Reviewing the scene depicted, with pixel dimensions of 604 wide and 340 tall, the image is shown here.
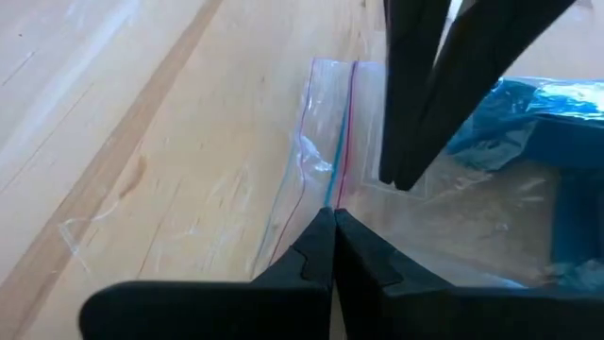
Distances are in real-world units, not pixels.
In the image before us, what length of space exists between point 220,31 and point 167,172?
8.4 cm

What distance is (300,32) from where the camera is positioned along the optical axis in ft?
0.54

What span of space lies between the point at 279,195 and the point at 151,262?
0.177 feet

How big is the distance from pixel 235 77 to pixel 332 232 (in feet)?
0.33

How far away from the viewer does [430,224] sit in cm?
12.3

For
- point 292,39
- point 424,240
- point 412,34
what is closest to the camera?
point 412,34

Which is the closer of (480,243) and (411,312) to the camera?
(411,312)

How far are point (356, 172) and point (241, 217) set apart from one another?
0.05 m

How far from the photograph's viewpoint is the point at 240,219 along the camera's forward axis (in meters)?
0.12

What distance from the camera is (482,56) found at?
0.07 meters

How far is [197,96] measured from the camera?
145 mm

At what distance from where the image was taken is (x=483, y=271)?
11.5 centimetres

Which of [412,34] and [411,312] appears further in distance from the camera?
[412,34]

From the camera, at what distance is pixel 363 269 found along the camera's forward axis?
6.9 cm

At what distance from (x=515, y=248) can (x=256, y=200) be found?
0.348 ft

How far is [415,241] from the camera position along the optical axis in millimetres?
120

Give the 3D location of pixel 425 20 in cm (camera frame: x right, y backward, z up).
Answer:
(2.8, -7.2, 3.6)

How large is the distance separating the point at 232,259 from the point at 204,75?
0.09m

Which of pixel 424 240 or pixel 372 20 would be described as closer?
pixel 424 240

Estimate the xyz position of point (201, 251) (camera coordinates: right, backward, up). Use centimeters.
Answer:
(-3.9, -11.5, -3.0)

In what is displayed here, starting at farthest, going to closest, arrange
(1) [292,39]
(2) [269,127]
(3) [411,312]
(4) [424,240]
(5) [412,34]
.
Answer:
(1) [292,39] → (2) [269,127] → (4) [424,240] → (5) [412,34] → (3) [411,312]

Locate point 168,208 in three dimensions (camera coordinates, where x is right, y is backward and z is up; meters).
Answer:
(-0.054, -0.121, -0.014)

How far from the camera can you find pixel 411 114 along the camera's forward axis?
0.275ft
